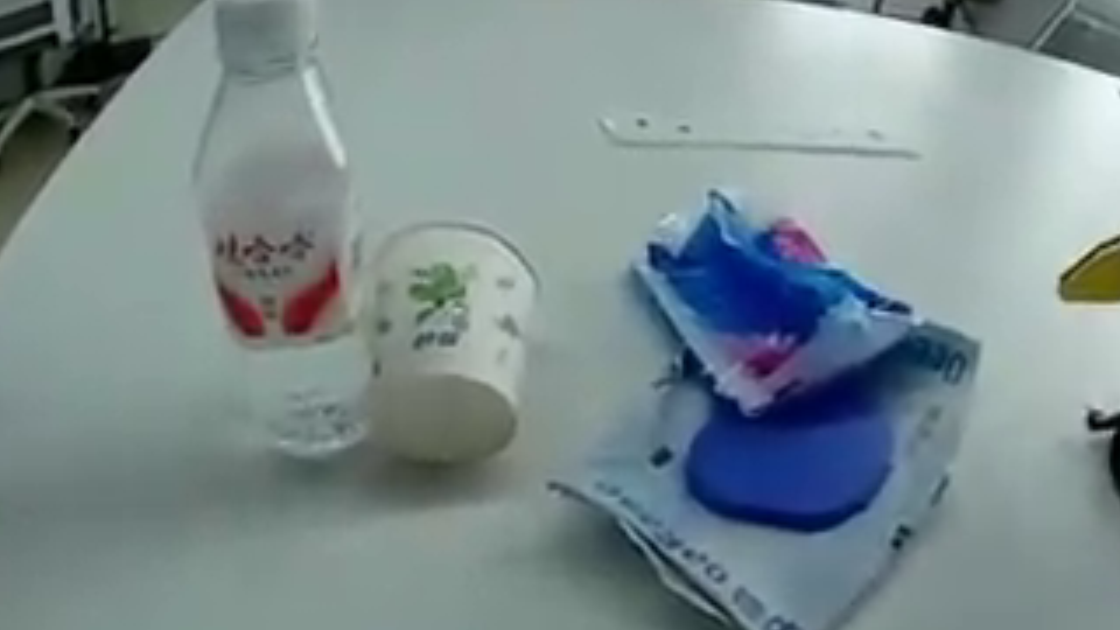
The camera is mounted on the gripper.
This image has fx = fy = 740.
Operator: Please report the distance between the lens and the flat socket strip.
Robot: About 0.563 m.
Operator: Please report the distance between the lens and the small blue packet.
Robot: About 0.338 m.
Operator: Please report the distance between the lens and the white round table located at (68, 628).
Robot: About 0.189 m.
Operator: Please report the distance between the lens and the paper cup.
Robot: About 0.249 m.
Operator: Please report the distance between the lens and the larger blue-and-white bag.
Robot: About 0.281 m.
